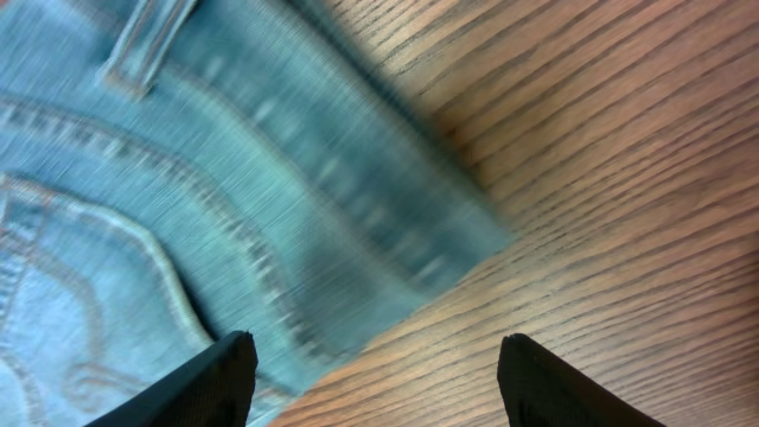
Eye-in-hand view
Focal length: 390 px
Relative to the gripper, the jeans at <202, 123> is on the left.
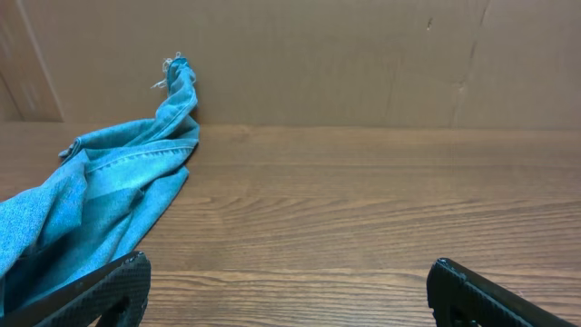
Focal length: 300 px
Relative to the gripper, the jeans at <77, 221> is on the left.
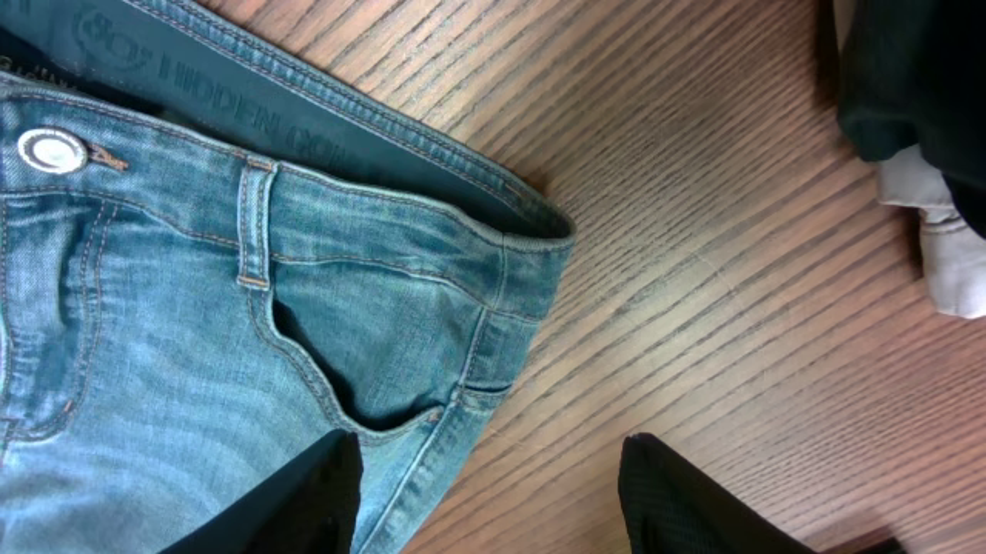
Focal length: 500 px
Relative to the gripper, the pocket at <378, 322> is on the left.
